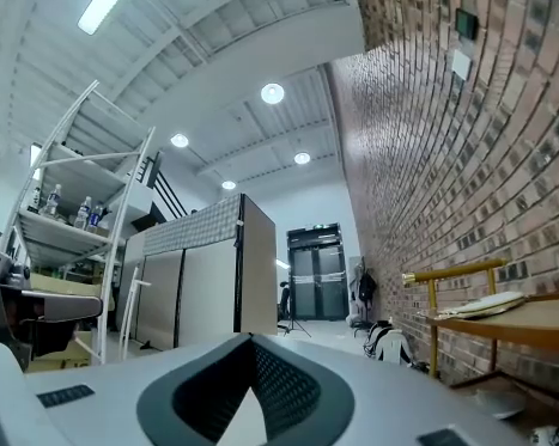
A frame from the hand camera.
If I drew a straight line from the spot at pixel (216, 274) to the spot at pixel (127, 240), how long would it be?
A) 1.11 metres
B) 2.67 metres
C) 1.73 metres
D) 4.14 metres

B) 2.67 metres

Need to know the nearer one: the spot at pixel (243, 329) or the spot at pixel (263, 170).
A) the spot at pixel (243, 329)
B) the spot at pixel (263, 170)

A) the spot at pixel (243, 329)

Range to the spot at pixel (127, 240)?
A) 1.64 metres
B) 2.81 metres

B) 2.81 metres

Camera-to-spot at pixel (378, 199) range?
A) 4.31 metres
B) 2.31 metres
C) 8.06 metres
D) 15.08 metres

B) 2.31 metres

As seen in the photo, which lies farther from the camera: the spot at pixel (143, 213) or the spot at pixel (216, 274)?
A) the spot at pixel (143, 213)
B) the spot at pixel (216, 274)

A) the spot at pixel (143, 213)

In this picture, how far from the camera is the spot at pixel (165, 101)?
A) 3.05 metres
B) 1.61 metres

B) 1.61 metres

